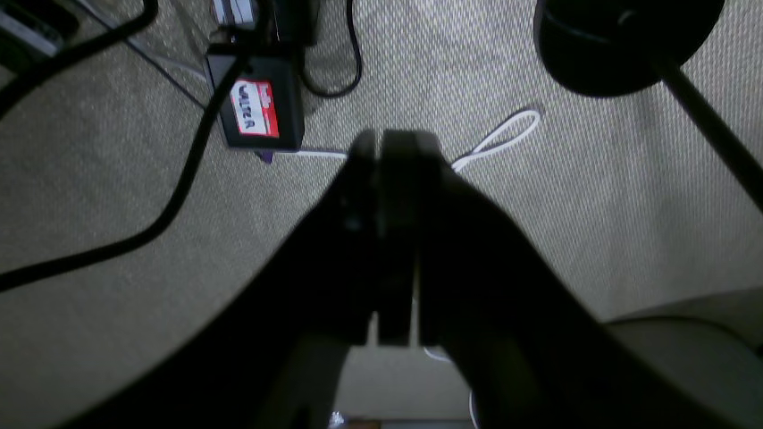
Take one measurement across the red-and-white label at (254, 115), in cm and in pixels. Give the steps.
Actual size ≈ 7.0 cm
Edge pixels: (249, 80), (258, 135)
Size in pixels = sqrt((258 - 249)^2 + (135 - 80)^2) = 56 px
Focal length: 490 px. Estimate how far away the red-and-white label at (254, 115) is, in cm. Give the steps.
Distance = focal length * actual size / size in pixels = 490 * 7.0 / 56 = 61.2 cm
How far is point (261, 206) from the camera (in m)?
0.794
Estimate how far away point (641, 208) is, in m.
0.825
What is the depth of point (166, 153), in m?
0.718
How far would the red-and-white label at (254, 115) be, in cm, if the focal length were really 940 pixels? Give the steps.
Distance = focal length * actual size / size in pixels = 940 * 7.0 / 56 = 117.5 cm
